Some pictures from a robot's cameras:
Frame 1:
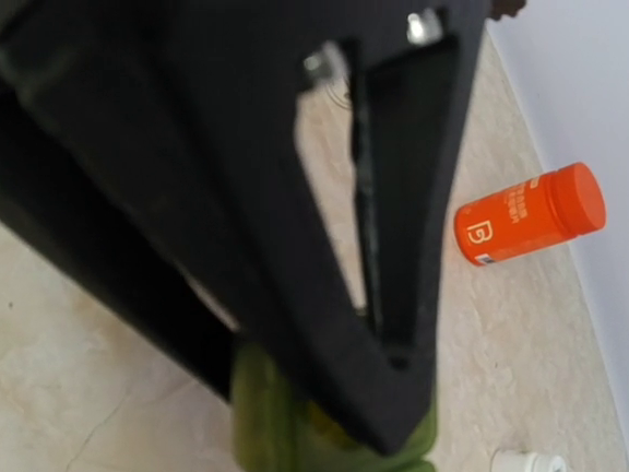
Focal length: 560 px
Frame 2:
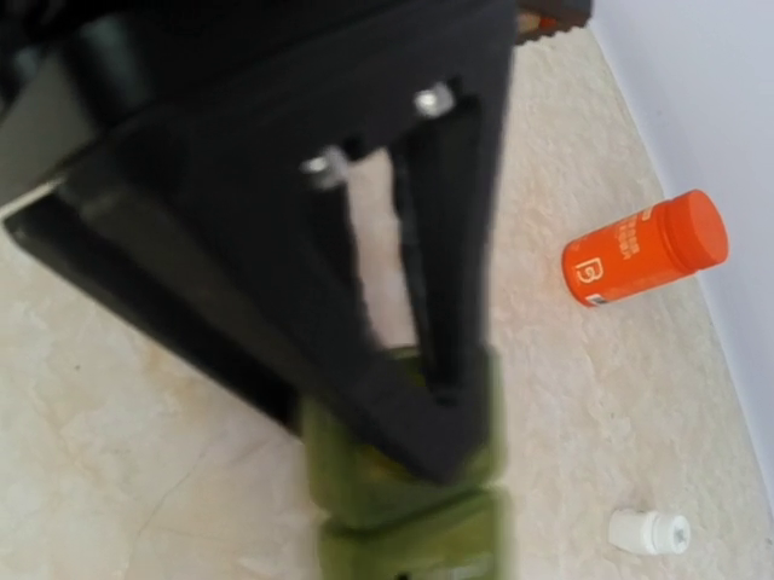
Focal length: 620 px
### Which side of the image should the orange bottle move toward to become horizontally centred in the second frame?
left

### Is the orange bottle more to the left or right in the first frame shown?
right

